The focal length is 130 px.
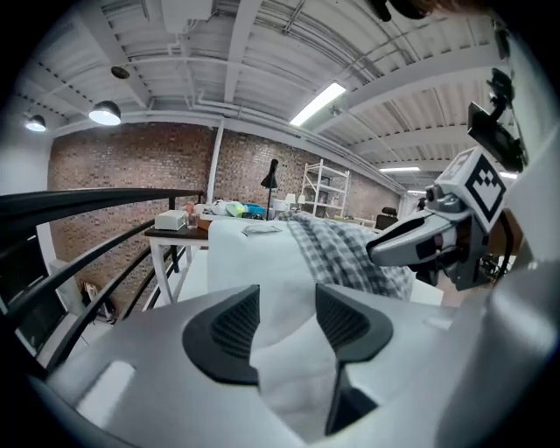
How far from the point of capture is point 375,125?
2198mm

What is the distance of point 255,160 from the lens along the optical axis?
9.087ft

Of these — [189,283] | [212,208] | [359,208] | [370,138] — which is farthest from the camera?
[359,208]

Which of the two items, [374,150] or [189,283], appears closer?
[189,283]

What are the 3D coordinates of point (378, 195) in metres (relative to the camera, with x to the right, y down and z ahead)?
(3.945, -1.086, 4.810)

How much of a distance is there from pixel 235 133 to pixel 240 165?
0.737 meters

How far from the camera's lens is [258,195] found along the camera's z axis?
2949mm

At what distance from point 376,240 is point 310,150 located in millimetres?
3619

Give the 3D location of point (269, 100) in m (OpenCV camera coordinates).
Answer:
(-0.272, -2.384, 2.057)

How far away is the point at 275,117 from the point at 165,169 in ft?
7.958

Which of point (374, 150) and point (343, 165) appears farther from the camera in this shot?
point (343, 165)

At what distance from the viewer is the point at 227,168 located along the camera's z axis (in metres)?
2.574

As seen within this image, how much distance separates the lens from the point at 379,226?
9.064 ft

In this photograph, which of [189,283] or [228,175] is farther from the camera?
[228,175]

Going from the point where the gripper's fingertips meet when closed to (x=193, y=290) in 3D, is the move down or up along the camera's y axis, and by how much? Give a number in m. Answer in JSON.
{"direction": "down", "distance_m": 0.113}

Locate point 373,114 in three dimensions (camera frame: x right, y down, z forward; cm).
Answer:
(175.3, -211.2, 187.7)

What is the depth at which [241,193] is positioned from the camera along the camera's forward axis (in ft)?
9.176

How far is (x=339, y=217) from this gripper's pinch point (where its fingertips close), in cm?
131.5

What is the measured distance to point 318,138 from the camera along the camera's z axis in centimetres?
280.0

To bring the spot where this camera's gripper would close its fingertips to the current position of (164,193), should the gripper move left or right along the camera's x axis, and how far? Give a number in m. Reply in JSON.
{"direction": "left", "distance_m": 0.936}

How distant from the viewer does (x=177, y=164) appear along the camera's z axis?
7.035 ft

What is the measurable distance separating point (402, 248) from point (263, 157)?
3147 mm

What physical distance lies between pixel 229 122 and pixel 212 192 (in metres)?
1.579

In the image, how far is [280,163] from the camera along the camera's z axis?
3.000 meters

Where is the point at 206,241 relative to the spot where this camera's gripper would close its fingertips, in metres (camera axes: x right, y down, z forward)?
(-0.445, 0.062, 0.569)

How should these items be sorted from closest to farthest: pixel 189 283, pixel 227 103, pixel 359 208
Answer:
pixel 189 283
pixel 227 103
pixel 359 208

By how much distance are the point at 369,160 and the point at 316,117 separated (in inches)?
116.63
